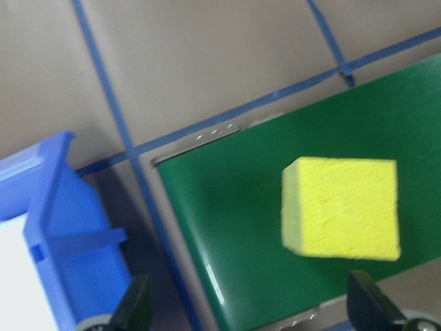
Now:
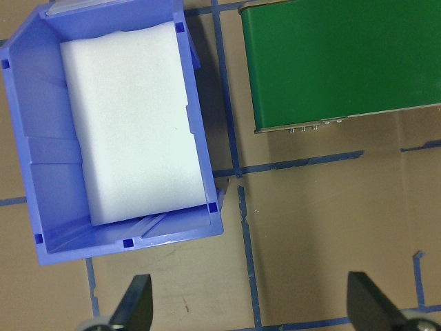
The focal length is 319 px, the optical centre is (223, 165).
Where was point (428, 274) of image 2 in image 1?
out of view
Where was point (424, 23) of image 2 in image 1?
out of view
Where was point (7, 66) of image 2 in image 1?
out of view
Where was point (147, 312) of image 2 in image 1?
on the gripper
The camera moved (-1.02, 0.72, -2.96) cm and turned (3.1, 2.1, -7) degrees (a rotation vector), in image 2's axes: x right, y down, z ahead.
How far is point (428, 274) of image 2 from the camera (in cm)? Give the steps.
Same point in image 1: out of view, so can't triangulate
Depth by eye ~ 45.7 cm
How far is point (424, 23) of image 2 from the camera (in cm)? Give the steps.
Same point in image 1: out of view, so can't triangulate
Depth by eye ~ 38.3 cm
